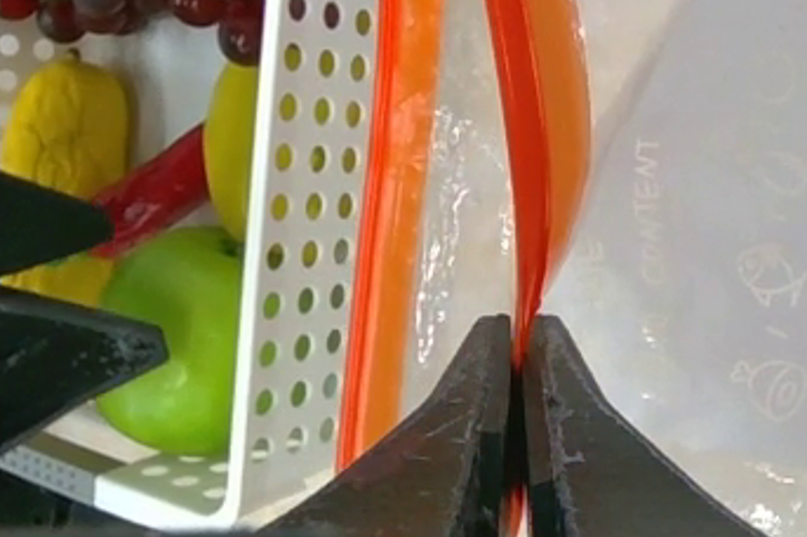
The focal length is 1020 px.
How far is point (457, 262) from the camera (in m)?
0.36
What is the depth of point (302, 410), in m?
0.32
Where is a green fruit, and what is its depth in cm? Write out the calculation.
Location: (177, 281)
Opposite edges: (161, 450), (176, 229)
Apparent size = sqrt((176 - 161)^2 + (450 - 229)^2) = 222 px
Actual size: about 7.3 cm
Depth = focal length * actual size / apparent size = 1020 * 7.3 / 222 = 33.5 cm
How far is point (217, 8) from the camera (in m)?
0.35
